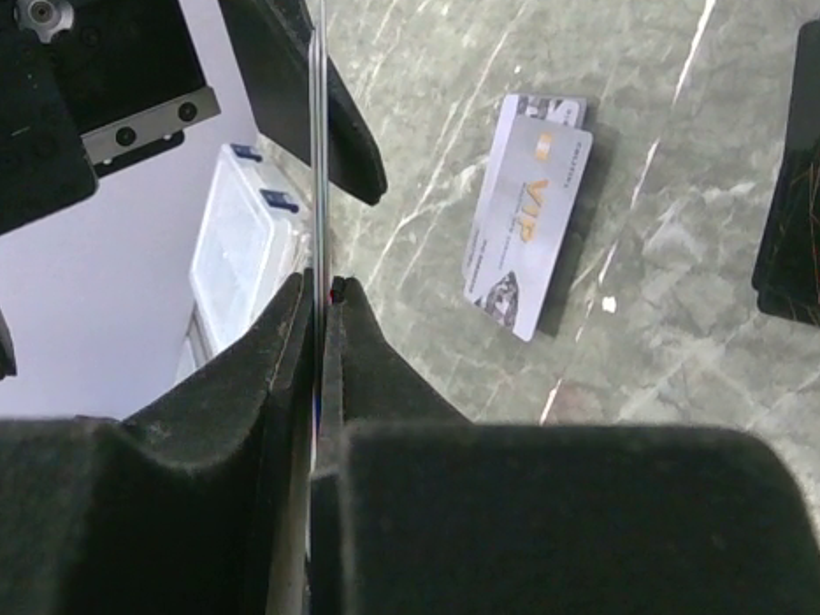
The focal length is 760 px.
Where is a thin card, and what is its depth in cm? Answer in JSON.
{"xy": [545, 153], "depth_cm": 31.2}
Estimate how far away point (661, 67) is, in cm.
27.5
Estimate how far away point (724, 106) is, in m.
0.247
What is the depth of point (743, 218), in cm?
23.2
